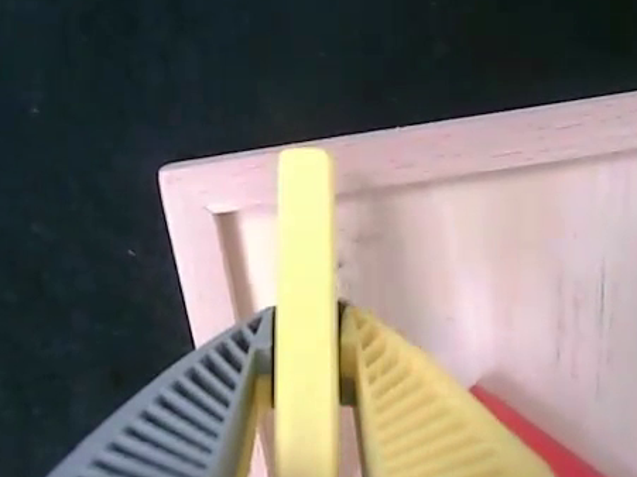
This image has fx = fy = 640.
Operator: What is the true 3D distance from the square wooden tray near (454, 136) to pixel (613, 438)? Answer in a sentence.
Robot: The distance of the square wooden tray near (454, 136) from pixel (613, 438) is about 3.5 inches.
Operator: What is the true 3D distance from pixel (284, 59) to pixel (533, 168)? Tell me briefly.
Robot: The distance of pixel (284, 59) from pixel (533, 168) is about 2.4 inches.
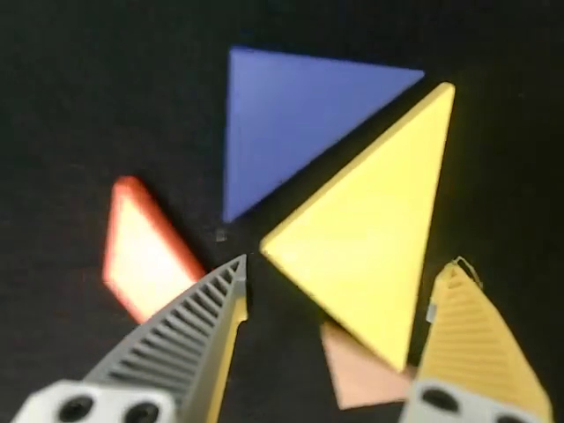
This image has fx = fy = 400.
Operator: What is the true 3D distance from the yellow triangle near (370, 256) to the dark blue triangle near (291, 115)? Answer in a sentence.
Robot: The distance of the yellow triangle near (370, 256) from the dark blue triangle near (291, 115) is about 2.0 inches.
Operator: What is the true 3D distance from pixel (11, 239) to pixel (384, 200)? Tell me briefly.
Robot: The distance of pixel (11, 239) from pixel (384, 200) is about 4.7 inches.
